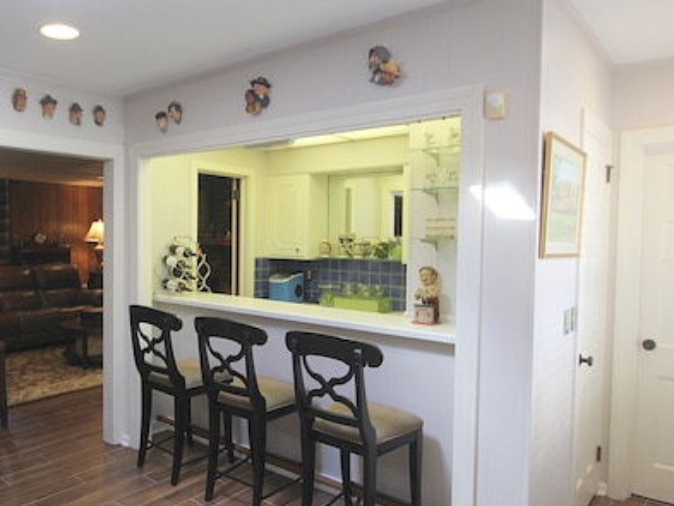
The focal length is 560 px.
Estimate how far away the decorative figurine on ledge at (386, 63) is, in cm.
237.1
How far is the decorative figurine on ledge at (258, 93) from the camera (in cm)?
293.2
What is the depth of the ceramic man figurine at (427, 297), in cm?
281.6
